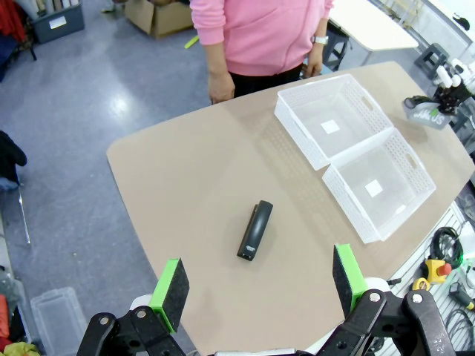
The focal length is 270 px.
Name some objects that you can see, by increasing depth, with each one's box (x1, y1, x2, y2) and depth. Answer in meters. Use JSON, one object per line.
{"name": "black stapler", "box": [237, 200, 273, 261], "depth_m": 0.520}
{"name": "white table", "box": [108, 62, 475, 355], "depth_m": 0.570}
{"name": "red emergency stop button", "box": [436, 263, 452, 276], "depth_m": 0.635}
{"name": "white plastic basket", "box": [323, 128, 436, 243], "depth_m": 0.668}
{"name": "white plastic basket", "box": [275, 74, 393, 170], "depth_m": 0.723}
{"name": "white wristwatch", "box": [311, 36, 329, 44], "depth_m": 0.839}
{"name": "clear plastic bin", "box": [30, 287, 87, 356], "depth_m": 1.068}
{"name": "white table", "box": [330, 0, 418, 65], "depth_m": 1.122}
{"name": "gray storage bin", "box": [32, 3, 85, 43], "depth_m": 1.836}
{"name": "cardboard box", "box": [125, 0, 193, 37], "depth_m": 1.902}
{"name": "black stool", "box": [323, 22, 349, 71], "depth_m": 2.273}
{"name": "black stool", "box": [415, 43, 449, 79], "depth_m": 2.797}

